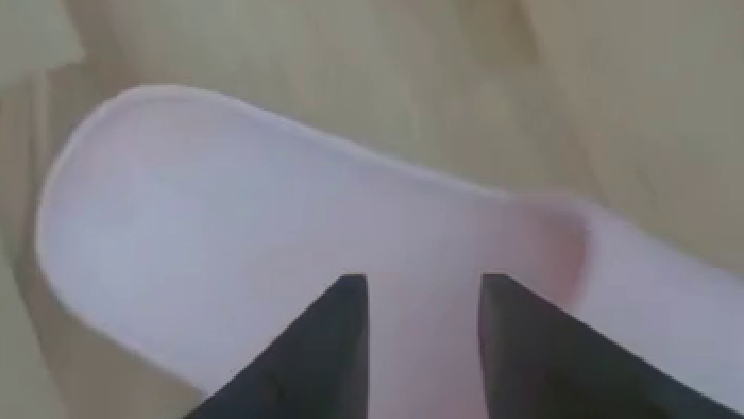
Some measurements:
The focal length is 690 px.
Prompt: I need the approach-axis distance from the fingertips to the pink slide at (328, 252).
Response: 10.3 cm

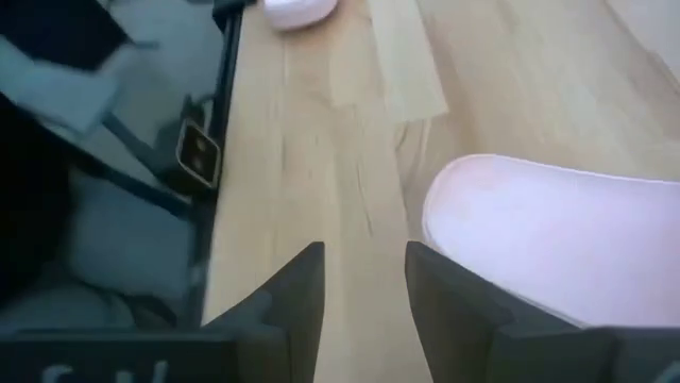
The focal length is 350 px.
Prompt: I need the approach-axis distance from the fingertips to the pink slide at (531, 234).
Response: 8.8 cm

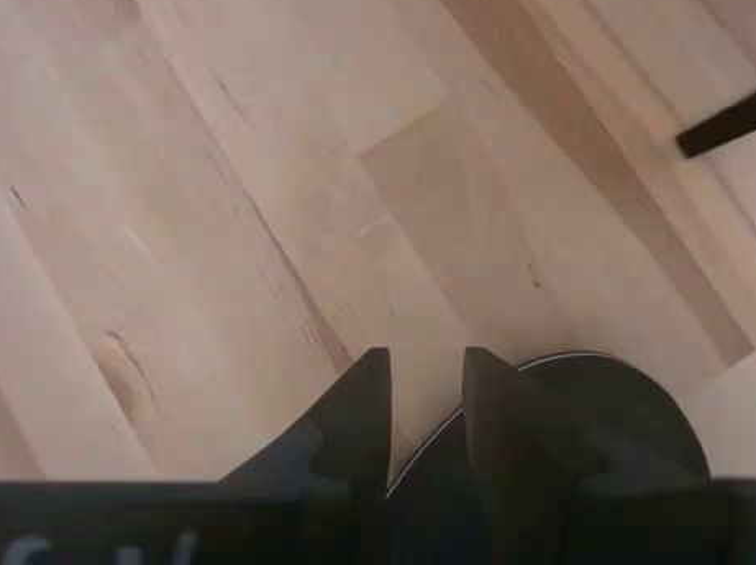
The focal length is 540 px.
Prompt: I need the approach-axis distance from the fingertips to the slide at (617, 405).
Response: 6.5 cm

